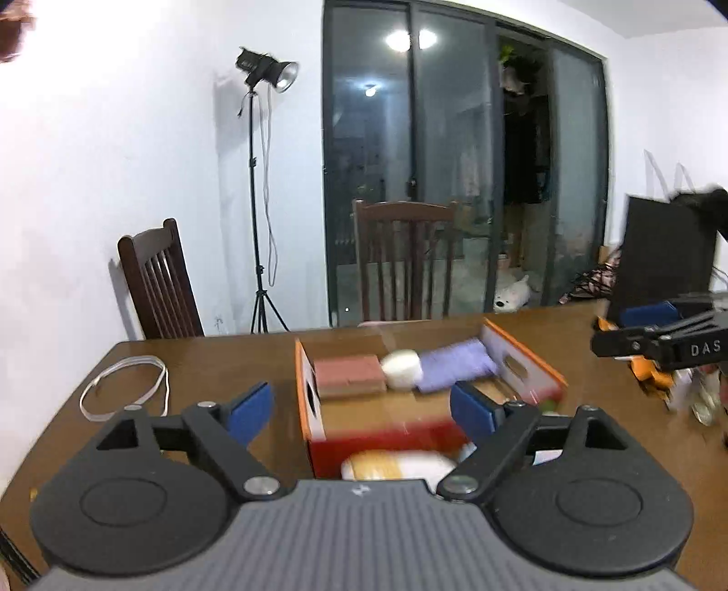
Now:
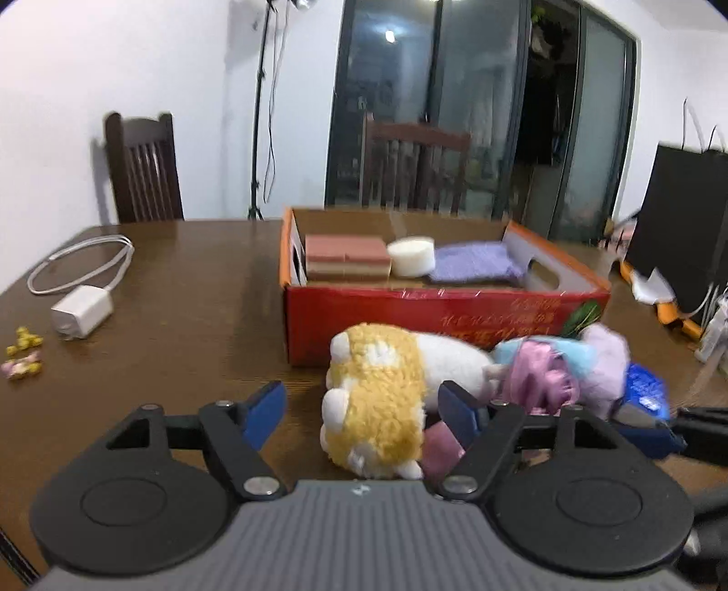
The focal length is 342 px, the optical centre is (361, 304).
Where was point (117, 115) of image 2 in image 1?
[128, 238]
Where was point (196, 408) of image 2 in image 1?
hidden
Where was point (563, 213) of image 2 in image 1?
[557, 249]
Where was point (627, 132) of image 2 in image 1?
[607, 155]
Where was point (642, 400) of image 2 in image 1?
hidden
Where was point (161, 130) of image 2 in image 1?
[168, 237]
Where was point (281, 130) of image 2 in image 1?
[278, 211]
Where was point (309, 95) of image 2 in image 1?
[300, 174]
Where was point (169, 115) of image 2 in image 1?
[172, 220]
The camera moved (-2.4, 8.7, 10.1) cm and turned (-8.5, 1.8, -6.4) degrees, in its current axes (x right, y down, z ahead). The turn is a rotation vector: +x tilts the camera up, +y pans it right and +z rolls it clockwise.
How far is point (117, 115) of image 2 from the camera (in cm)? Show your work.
Match in image 1: (128, 238)
Lens distortion: too large to triangulate
Depth by eye ≈ 47.1 cm
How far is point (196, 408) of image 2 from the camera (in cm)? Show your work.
Match in image 1: hidden, so can't triangulate
Depth by eye ≈ 20.7 cm
